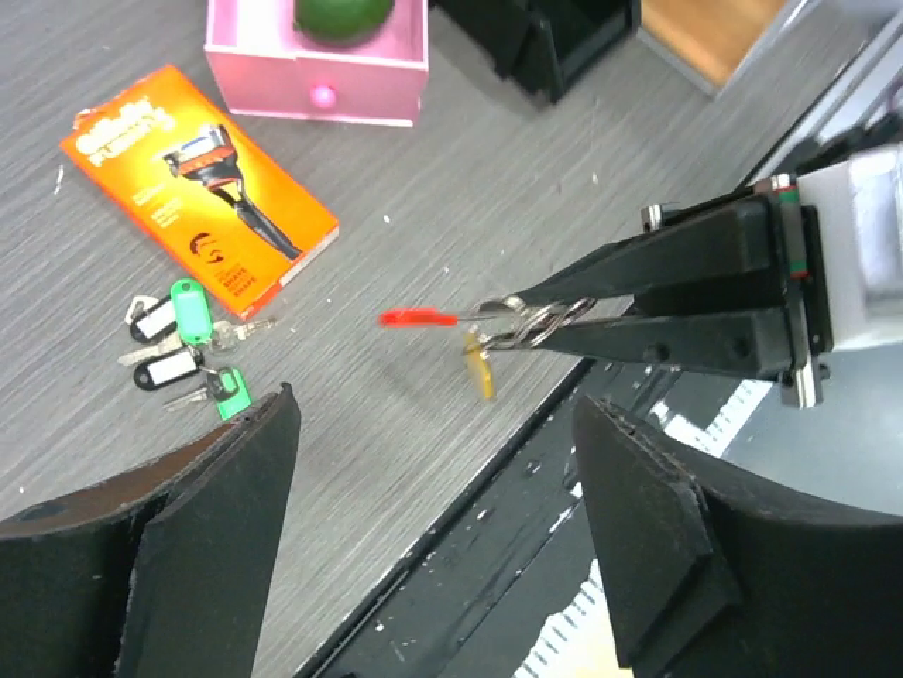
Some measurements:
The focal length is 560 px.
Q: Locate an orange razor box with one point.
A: (198, 184)
